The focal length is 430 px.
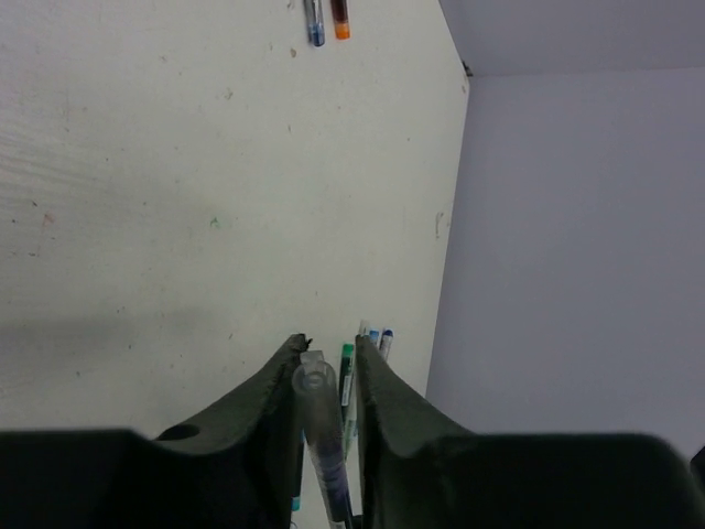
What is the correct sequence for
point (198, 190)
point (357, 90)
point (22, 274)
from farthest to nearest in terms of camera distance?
point (357, 90) → point (198, 190) → point (22, 274)

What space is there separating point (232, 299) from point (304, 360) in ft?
0.504

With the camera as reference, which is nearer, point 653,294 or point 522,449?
point 522,449

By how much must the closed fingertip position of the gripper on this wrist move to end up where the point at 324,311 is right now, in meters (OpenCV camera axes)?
(-0.021, 0.012, 0.215)

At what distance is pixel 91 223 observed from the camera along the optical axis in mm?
168

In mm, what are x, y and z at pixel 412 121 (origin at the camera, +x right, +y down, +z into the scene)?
(62, -172, 503)

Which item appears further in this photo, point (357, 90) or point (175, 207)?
point (357, 90)

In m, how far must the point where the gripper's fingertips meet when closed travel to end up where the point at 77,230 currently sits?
0.108

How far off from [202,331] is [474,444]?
0.222 meters

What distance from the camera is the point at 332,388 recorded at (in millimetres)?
118

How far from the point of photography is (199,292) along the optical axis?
0.746 feet

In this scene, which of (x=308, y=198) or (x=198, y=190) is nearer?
(x=198, y=190)

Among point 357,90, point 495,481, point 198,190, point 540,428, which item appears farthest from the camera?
point 540,428

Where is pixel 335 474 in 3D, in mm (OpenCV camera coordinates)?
(-8, 68, 140)

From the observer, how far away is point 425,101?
1.764 feet

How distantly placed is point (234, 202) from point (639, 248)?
0.691 meters

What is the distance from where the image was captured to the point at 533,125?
76.1cm

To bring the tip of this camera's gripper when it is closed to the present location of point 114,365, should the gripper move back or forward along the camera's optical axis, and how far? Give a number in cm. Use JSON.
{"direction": "forward", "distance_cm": 3.8}

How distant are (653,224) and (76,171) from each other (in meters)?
0.783

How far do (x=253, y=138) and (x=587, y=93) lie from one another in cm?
69.8

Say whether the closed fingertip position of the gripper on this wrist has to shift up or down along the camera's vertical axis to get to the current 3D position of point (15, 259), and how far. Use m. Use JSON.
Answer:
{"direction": "up", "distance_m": 0.027}

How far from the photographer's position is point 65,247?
6.31 inches

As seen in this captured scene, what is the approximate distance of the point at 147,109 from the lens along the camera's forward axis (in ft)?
0.601

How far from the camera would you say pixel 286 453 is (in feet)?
0.273

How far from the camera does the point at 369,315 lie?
0.459m

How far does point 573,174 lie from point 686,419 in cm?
42.4

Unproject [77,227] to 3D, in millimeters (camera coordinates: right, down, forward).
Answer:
(-108, -15, 163)
